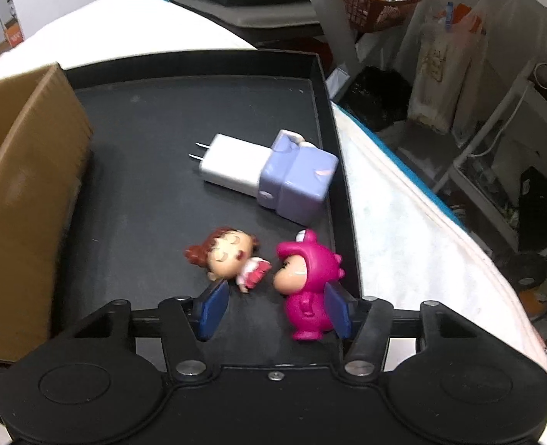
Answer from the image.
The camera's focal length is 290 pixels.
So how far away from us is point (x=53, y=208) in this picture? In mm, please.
157 mm
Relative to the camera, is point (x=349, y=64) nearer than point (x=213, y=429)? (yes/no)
no
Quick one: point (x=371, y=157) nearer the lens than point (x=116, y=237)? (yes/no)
no
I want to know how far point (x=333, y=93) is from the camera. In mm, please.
597 mm
